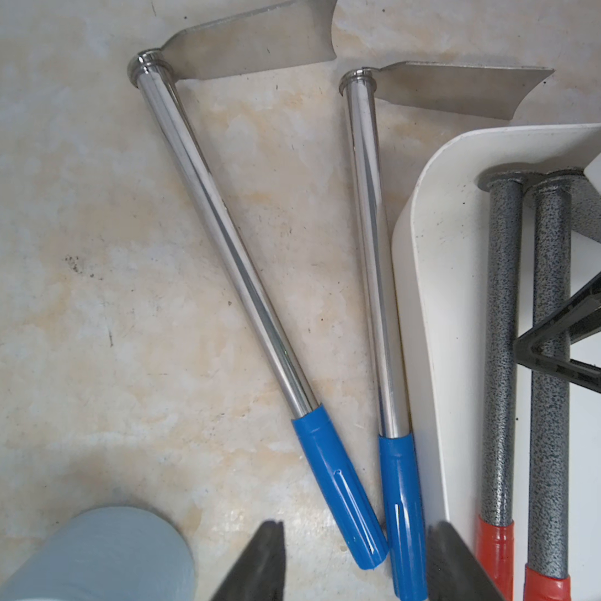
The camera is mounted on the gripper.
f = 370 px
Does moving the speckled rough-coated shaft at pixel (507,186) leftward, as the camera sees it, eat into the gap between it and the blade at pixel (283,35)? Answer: Yes.
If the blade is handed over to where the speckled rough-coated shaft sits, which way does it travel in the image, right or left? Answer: Right.
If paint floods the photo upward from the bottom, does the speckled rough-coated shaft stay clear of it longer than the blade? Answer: No.
